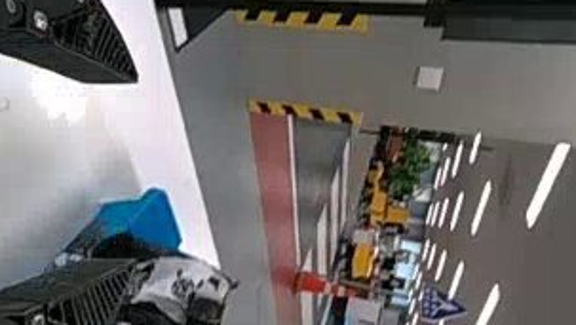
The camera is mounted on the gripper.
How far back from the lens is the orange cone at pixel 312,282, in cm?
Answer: Around 521.4 centimeters.
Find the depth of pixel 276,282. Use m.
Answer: I'd say 4.514 meters.
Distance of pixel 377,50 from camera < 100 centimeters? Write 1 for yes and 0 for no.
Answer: 0
